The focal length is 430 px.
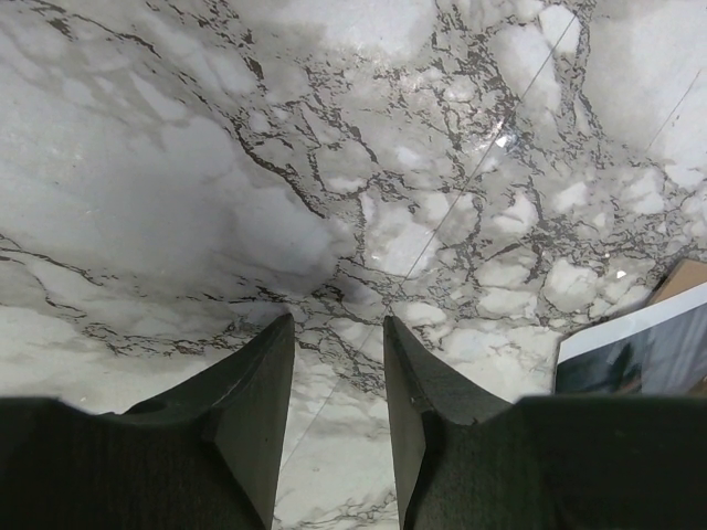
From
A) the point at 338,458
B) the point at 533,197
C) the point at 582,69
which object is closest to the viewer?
the point at 582,69

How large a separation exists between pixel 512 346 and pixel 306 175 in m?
0.133

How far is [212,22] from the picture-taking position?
3.86 inches

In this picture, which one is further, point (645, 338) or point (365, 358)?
point (645, 338)

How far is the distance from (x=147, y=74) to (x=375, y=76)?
0.057 meters

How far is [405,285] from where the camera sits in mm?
160

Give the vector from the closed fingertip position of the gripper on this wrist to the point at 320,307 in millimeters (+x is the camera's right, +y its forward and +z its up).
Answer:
(-6, 3, 6)

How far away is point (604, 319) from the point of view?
0.218 meters

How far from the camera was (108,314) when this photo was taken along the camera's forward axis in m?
0.127

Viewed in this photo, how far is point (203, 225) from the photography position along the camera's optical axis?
0.123 meters

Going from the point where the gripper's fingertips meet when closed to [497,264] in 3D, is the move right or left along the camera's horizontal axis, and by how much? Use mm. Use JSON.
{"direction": "right", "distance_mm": 62}

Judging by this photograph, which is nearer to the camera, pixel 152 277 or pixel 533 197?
pixel 152 277

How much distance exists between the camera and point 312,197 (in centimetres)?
12.9

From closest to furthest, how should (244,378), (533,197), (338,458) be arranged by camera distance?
(244,378) < (533,197) < (338,458)

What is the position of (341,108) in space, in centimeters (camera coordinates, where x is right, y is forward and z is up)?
(-0.4, 11.8, 4.4)

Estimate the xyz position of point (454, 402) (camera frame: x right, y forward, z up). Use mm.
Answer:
(17, 76, -23)

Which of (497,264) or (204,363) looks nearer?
(204,363)

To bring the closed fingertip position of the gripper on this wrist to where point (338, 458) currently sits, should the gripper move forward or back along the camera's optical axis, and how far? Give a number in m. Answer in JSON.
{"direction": "forward", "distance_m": 0.055}

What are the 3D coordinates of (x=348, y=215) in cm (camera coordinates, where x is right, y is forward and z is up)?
(-0.3, 13.7, 1.7)

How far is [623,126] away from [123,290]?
17.7cm

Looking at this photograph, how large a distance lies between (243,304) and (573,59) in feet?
0.428

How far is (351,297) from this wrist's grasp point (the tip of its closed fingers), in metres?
0.012

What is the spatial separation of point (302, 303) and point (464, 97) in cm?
8.3

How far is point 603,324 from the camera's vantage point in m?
0.215

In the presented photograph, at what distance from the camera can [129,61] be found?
9.7 cm

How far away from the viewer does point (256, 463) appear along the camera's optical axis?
0.307ft

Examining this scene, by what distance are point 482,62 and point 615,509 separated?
0.124m
